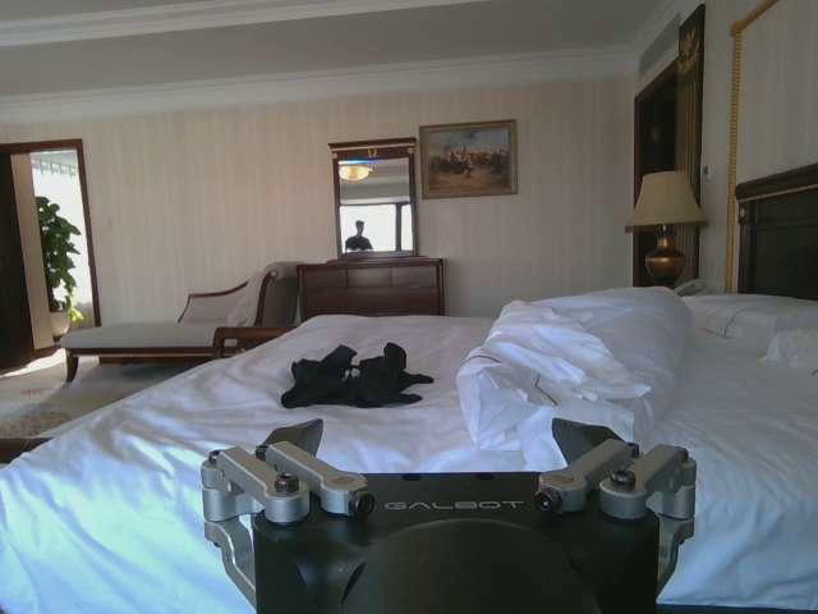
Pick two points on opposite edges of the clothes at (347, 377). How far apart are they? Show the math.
Physical size: about 28.3 cm
Endpoints: (294, 380), (419, 373)
Size in the image = sqrt((419 - 294)^2 + (380 - 373)^2) = 125 px
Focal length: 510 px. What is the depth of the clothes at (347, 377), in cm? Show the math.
Depth = focal length * physical size / size in the image = 510 * 28.3 / 125 = 115.5 cm
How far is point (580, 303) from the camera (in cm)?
118.3
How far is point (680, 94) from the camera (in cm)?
303.6
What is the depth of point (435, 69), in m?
4.039
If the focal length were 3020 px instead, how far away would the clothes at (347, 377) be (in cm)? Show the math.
Depth = focal length * physical size / size in the image = 3020 * 28.3 / 125 = 683.7 cm
